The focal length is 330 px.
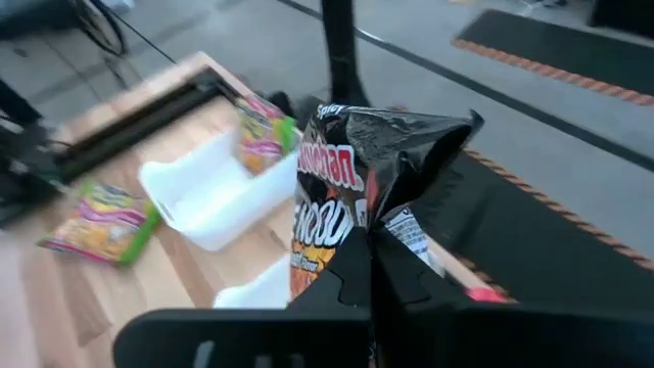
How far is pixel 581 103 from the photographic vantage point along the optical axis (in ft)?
4.990

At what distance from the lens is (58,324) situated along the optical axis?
415 millimetres

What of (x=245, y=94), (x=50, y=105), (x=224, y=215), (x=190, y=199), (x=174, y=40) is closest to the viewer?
(x=224, y=215)

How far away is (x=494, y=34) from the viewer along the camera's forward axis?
1.889 metres

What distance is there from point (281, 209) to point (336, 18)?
107.3cm

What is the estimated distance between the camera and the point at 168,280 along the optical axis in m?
0.434

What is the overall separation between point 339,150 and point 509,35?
85.70 inches

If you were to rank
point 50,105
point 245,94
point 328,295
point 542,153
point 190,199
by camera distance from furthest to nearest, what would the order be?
point 50,105, point 542,153, point 245,94, point 190,199, point 328,295

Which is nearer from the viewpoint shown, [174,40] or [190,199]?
[190,199]

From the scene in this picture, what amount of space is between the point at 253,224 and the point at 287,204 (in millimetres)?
55

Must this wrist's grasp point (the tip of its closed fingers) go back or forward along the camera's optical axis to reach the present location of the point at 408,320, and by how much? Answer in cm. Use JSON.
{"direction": "back", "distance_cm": 4.8}

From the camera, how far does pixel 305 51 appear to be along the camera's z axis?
2066 mm

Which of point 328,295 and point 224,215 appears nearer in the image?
point 328,295

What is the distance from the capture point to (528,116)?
1524 mm

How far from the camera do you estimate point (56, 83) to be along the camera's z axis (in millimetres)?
2217

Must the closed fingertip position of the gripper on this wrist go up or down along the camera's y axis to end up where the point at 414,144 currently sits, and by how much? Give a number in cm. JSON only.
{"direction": "up", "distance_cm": 3.1}

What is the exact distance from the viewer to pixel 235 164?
1.745ft

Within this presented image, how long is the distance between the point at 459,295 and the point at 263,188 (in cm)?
38.3

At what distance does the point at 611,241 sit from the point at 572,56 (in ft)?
3.471

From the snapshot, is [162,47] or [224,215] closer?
[224,215]

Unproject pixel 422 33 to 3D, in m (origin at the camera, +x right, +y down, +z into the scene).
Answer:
(0.548, -0.940, 2.023)

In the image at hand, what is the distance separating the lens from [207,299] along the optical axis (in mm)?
414

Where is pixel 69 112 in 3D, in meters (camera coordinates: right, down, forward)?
(-1.619, -0.451, 2.013)

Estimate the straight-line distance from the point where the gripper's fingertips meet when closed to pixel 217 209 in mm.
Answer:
323

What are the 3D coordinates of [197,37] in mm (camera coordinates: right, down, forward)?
(-966, -1062, 2343)

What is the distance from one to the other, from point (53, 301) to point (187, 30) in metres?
2.472

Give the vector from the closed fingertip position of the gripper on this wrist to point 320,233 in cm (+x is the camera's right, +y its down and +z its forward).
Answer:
(-1.6, 0.0, 2.2)
